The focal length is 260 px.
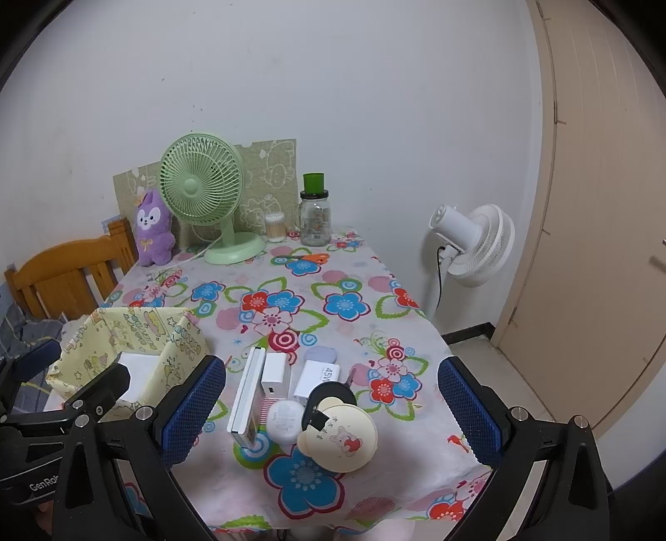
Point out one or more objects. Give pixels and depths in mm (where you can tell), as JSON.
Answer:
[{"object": "round white case", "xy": [285, 420], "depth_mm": 243}, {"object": "yellow fabric box", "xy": [137, 329], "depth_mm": 291}, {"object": "white floor fan", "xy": [473, 246], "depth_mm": 699}, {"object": "cream bear-eared mirror", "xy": [344, 437]}, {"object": "lilac oval case", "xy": [319, 355], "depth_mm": 342}]

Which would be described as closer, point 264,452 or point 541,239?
point 264,452

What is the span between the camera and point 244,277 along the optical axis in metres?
0.541

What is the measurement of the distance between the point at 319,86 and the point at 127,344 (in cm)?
75.6

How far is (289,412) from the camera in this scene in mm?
252

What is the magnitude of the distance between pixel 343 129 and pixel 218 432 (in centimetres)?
75.9

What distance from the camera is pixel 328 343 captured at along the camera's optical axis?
372 millimetres

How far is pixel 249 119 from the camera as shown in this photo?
22.61 inches

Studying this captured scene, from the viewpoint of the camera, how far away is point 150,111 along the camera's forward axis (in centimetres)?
47.1

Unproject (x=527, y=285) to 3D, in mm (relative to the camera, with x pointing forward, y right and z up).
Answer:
(983, 959, -1)

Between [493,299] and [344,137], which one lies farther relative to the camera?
[493,299]

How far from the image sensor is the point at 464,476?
0.185 meters

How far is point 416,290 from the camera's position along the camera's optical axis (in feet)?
3.321

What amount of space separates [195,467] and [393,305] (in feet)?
1.288

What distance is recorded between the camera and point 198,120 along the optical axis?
0.538 metres

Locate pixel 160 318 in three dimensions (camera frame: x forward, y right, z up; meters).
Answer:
(0.285, -0.225, -0.044)

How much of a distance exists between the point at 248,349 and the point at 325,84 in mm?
696
